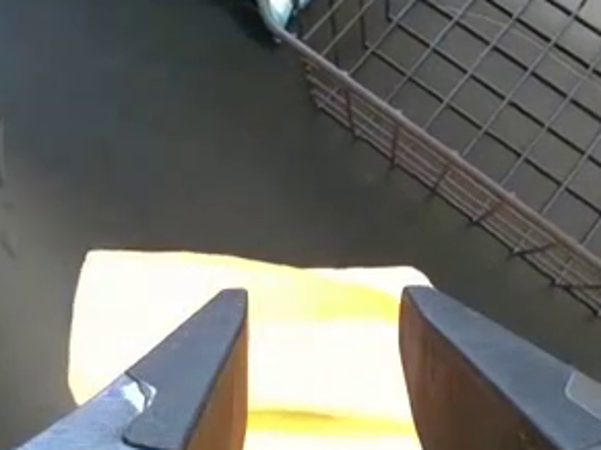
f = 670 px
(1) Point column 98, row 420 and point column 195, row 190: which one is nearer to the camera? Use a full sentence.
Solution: Checking point column 98, row 420 against point column 195, row 190, the one with less depth is point column 98, row 420.
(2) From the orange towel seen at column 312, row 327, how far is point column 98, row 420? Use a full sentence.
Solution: The 3D distance between the orange towel seen at column 312, row 327 and point column 98, row 420 comes to 29.8 centimetres.
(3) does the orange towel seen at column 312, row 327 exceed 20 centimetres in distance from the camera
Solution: yes
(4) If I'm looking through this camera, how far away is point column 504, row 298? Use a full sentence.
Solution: Point column 504, row 298 lies at roughly 38.6 centimetres from the camera.
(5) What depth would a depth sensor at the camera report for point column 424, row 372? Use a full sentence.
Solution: The estimated depth of point column 424, row 372 from the camera is 9.7 centimetres.
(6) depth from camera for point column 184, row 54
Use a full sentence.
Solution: Point column 184, row 54 has a depth from the camera of 42.1 centimetres.
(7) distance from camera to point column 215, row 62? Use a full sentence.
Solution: The z-distance from the camera to point column 215, row 62 is 42.0 centimetres.
